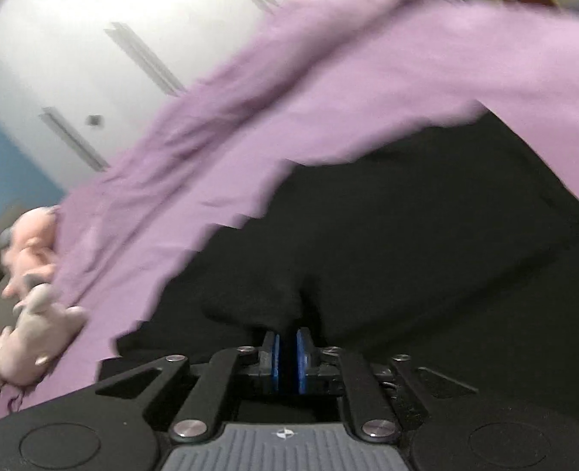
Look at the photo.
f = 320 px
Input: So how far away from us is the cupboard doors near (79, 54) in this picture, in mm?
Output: 1502 mm
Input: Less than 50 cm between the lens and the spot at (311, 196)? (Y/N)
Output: Y
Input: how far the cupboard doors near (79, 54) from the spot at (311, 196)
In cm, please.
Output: 217.3 cm
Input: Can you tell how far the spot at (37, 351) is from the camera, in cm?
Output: 52.0 cm
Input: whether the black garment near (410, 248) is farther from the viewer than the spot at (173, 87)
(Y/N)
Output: N
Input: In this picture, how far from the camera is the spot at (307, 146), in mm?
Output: 402 mm
